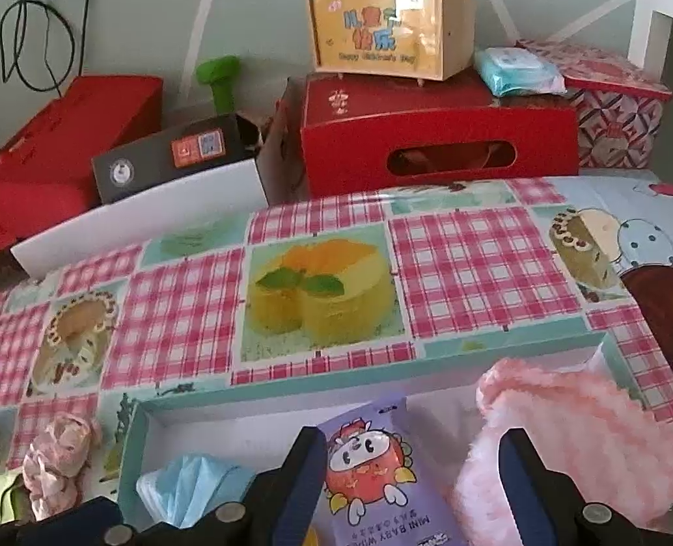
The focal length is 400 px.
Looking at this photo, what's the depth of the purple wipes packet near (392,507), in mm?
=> around 157 mm
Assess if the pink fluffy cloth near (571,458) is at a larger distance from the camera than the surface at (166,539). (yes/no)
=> yes
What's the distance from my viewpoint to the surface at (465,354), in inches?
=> around 8.3 in
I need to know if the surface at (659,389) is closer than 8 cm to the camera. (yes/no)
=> no
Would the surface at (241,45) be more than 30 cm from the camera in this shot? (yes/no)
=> yes
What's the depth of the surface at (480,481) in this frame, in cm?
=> around 14.1 cm
